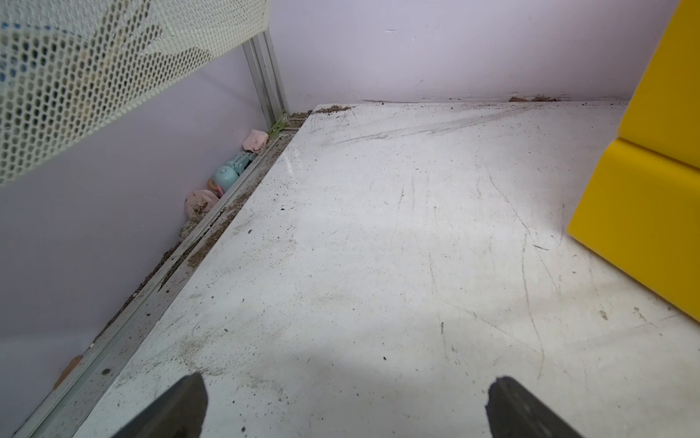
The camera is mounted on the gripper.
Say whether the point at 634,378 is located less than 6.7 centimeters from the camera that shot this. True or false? False.
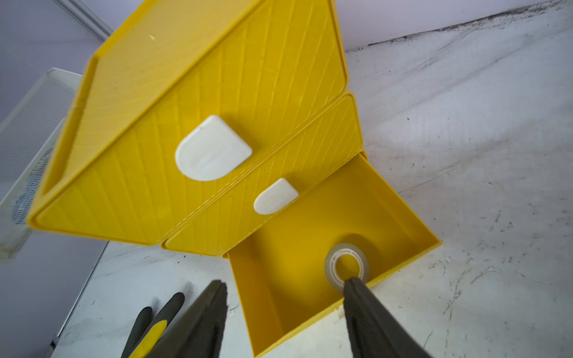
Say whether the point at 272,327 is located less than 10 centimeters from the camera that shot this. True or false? False.
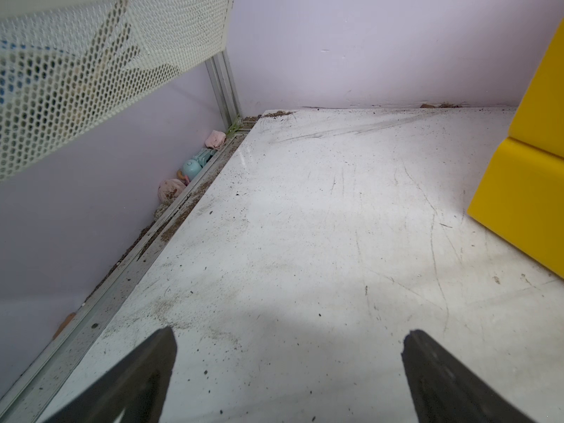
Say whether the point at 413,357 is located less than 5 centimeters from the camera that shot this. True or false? False.
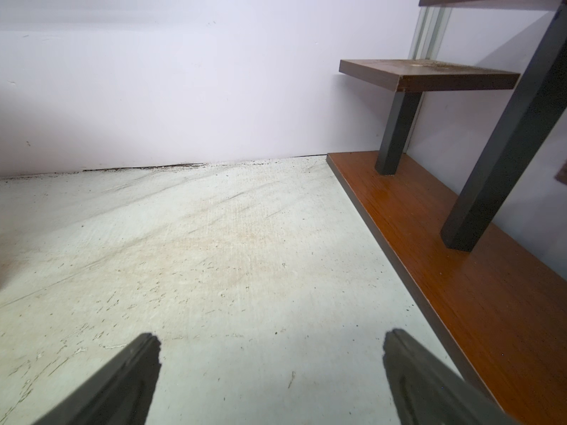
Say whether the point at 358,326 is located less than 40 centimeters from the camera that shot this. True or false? True.
